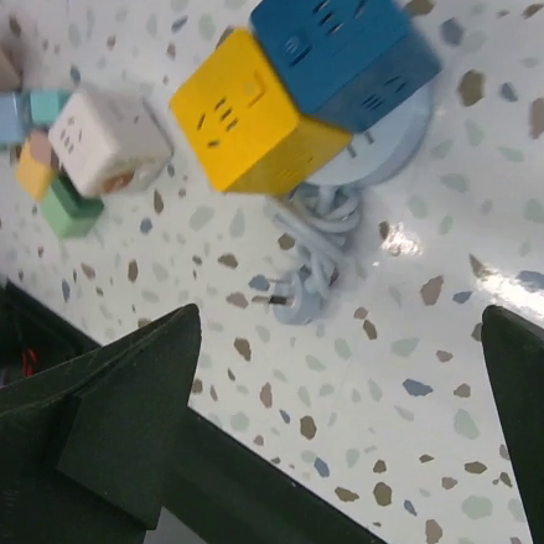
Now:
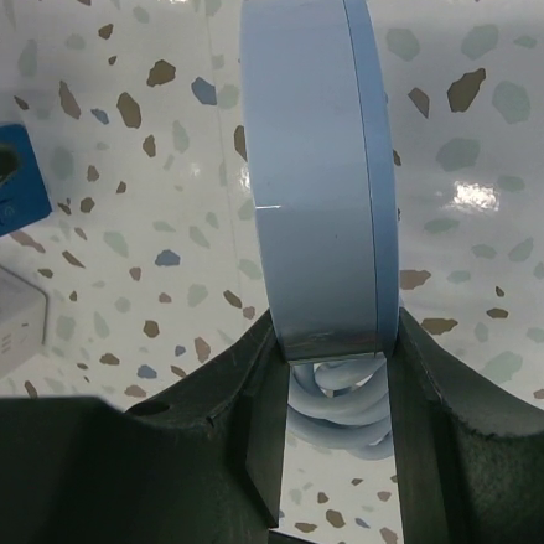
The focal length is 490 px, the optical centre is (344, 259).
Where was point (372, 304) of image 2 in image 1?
moved
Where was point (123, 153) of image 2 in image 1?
hidden
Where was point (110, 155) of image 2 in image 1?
hidden
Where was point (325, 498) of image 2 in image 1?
[382, 468]
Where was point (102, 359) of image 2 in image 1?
[220, 259]
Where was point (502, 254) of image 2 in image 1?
out of view
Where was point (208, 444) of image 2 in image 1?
on the gripper
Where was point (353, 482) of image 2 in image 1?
[422, 459]
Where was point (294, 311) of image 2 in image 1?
moved
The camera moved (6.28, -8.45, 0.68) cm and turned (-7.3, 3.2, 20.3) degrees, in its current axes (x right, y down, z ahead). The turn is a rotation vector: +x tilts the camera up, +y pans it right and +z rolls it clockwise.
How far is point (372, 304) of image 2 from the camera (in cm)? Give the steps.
Same point in image 1: it moved, so can't triangulate
Depth ≈ 10.6 cm
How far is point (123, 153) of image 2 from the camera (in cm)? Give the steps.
Same point in image 1: hidden, so can't triangulate
Depth ≈ 27.6 cm
